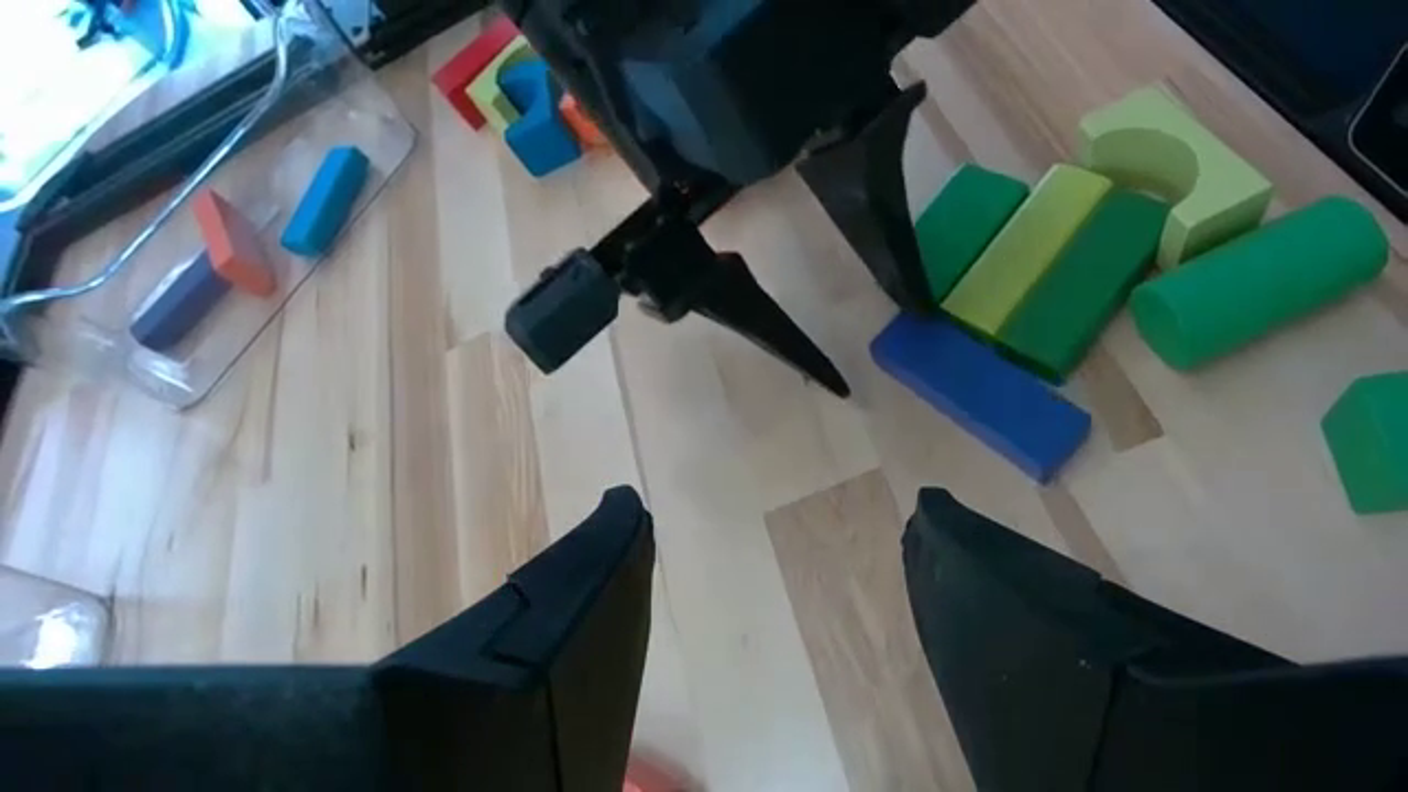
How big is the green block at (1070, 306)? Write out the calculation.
Real size: about 7.5 cm
Opposite edges: (1024, 364), (1155, 201)
Apparent size = sqrt((1155 - 1024)^2 + (364 - 201)^2) = 209 px
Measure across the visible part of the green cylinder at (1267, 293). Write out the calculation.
Real size: about 2.9 cm
Opposite edges: (1240, 238), (1283, 325)
Apparent size = sqrt((1283 - 1240)^2 + (325 - 238)^2) = 97 px
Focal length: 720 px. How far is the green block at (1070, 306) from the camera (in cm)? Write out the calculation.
Depth = focal length * real size / apparent size = 720 * 7.5 / 209 = 25.8 cm
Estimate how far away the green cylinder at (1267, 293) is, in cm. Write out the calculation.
Depth = focal length * real size / apparent size = 720 * 2.9 / 97 = 21.5 cm
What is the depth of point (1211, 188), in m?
0.226
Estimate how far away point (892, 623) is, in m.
0.231
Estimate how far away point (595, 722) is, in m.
0.072
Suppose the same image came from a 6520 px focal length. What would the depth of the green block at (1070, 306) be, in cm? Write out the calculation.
Depth = focal length * real size / apparent size = 6520 * 7.5 / 209 = 234.0 cm
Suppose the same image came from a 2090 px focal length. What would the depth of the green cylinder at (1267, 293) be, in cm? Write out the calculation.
Depth = focal length * real size / apparent size = 2090 * 2.9 / 97 = 62.5 cm
